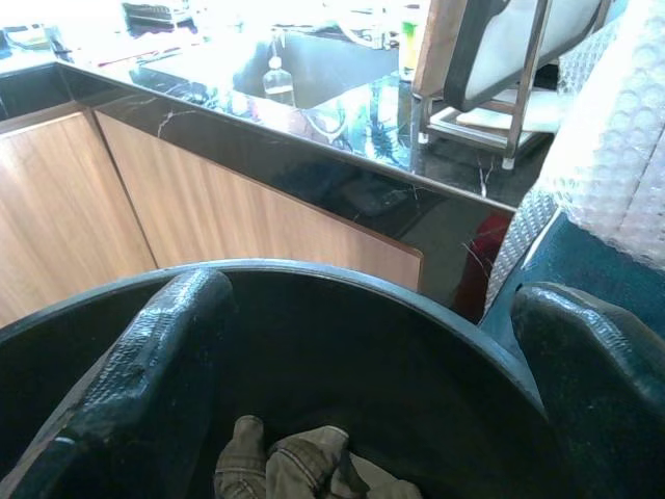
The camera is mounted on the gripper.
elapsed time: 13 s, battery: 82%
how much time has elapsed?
13 seconds have elapsed.
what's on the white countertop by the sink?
the countertop is black, with a pump bottle by the sink
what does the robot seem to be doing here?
it seems to be reaching into a dark round bin to pick up some crumpled fabric.
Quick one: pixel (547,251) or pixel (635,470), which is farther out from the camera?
pixel (547,251)
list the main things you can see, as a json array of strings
["dark round bin", "crumpled brownish cloth", "two dark gripper fingers", "black countertop", "sink", "clear pump bottle", "wooden cabinet doors", "metal-framed rack", "bubble wrap"]
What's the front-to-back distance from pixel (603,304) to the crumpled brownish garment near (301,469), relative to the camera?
7.0 inches
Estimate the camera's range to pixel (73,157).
45.5 inches
